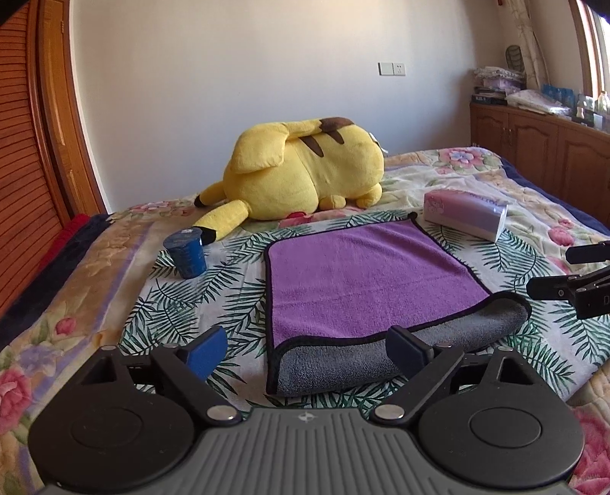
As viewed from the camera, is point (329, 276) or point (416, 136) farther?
point (416, 136)

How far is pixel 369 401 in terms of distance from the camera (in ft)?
0.75

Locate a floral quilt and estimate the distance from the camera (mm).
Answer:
(76, 312), 375 mm

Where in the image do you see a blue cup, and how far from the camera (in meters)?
(187,253), 0.410 meters

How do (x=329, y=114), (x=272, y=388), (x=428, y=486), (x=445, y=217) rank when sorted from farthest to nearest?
(x=329, y=114), (x=445, y=217), (x=272, y=388), (x=428, y=486)

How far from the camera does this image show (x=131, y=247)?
0.56 metres

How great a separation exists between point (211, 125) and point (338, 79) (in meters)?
0.76

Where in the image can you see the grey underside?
[356, 366]

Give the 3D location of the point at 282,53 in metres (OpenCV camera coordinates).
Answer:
(-0.138, -1.158, 1.239)

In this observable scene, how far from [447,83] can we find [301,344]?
1.89 m

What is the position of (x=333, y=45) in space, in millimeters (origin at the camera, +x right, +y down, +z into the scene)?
(143, -1230, 1238)

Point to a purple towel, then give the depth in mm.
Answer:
(365, 274), 384 mm

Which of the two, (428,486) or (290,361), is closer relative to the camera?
(428,486)

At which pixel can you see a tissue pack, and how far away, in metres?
[464,214], 0.441 metres

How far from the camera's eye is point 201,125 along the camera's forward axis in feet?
4.57

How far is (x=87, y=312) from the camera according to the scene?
1.250 ft

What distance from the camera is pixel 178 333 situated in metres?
0.33

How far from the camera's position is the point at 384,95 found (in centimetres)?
142.1

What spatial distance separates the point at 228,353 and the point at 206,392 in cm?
24.2

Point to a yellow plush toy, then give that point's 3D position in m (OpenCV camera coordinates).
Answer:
[305, 171], at (-0.006, -0.204, 0.604)

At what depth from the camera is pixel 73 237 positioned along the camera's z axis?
1.888ft

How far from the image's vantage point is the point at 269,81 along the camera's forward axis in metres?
1.32

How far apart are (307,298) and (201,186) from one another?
58.18 inches
